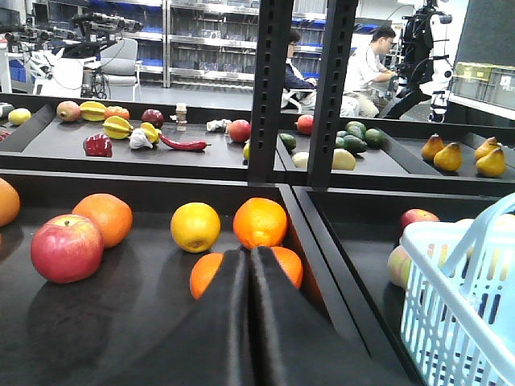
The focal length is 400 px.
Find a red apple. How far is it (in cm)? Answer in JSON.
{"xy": [67, 245], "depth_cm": 53.6}
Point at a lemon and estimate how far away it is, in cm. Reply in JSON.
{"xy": [195, 225], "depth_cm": 64.1}
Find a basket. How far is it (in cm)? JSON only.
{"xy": [459, 314], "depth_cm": 34.5}
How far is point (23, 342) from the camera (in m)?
0.46
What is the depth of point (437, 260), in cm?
50.7
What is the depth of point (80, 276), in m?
0.56
